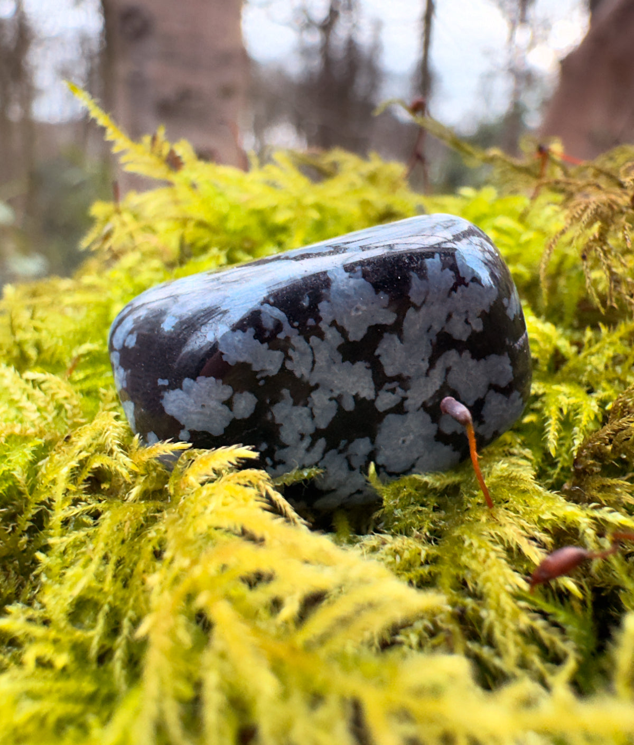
Seen from the camera, the orange moss stalk at pixel (467, 424) lies at a depth of 3.1 cm.
Seen from the camera, the black and white stone at pixel (333, 355) lies at a depth of 3.4 cm.
The physical length of the black and white stone at pixel (333, 355) comes to roughly 2.6 cm.
